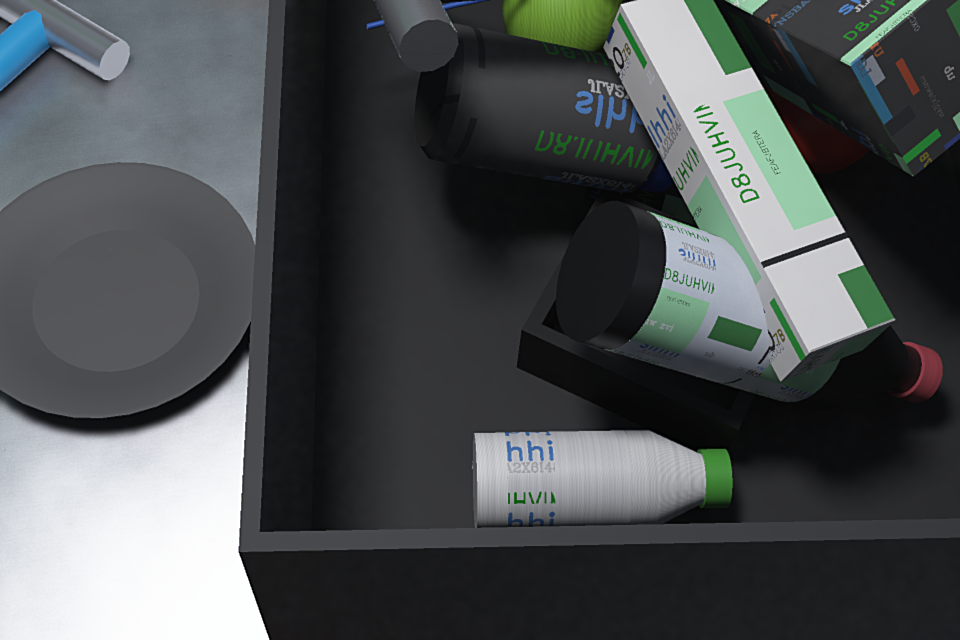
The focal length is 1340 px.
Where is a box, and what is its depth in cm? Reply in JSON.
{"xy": [746, 179], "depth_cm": 62.6}
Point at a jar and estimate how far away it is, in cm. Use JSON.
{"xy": [536, 114], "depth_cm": 68.7}
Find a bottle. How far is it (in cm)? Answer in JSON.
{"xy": [592, 478], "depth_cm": 65.9}
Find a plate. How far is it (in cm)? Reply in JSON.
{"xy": [119, 289], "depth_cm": 75.6}
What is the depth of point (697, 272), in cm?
60.6
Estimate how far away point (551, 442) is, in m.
0.669
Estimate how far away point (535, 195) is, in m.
0.800
